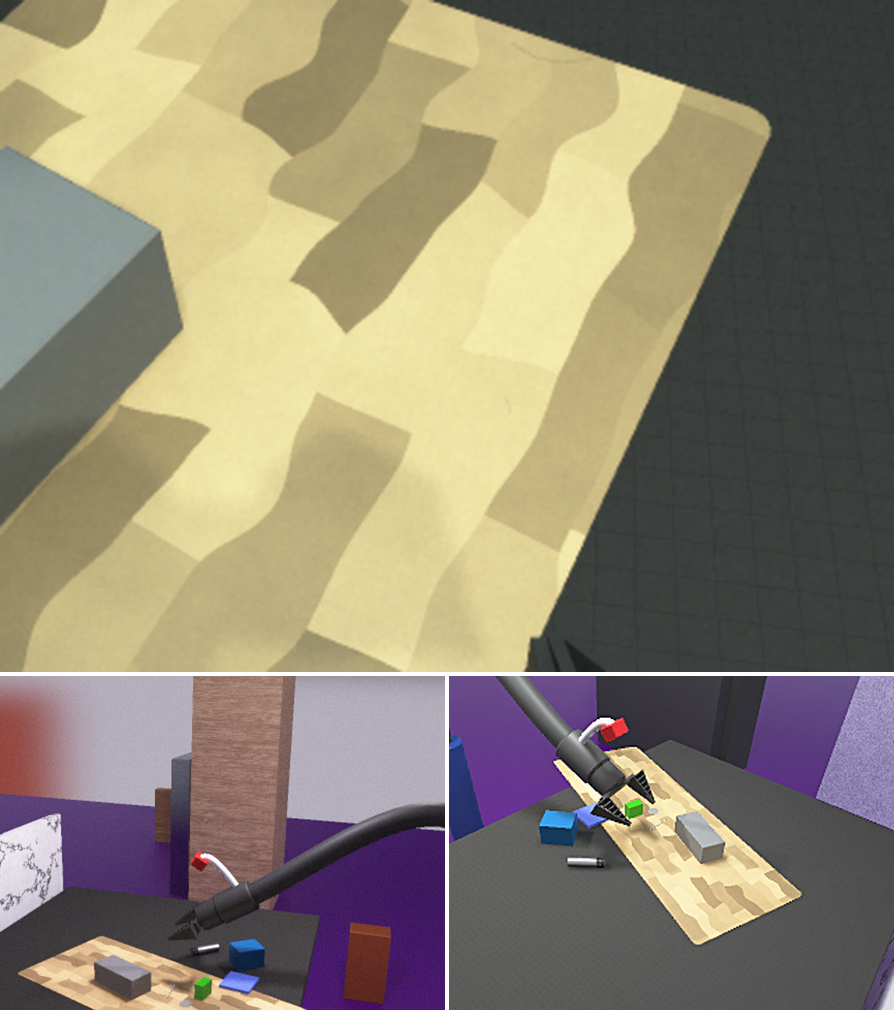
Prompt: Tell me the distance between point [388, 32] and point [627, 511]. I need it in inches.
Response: 7.1 in

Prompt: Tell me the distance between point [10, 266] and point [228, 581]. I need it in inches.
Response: 3.5 in

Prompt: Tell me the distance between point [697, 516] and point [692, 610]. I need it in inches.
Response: 0.9 in

